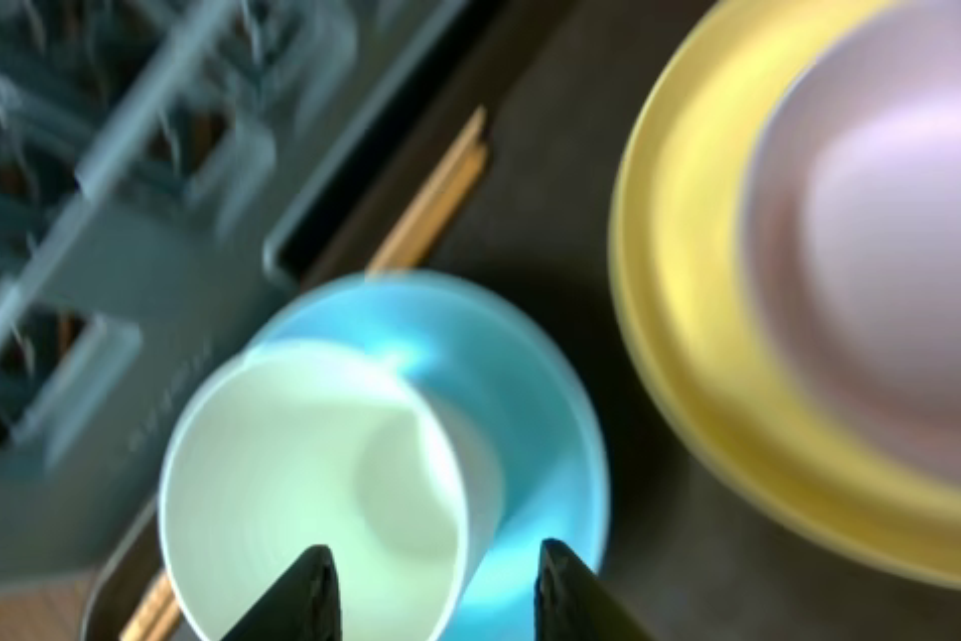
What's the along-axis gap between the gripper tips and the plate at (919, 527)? 6.6 cm
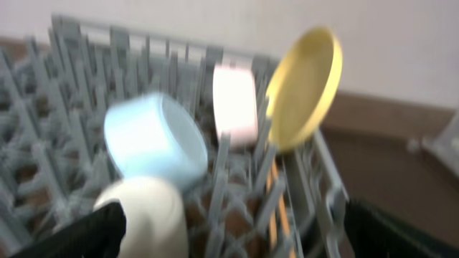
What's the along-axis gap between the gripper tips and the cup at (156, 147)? 9.8 cm
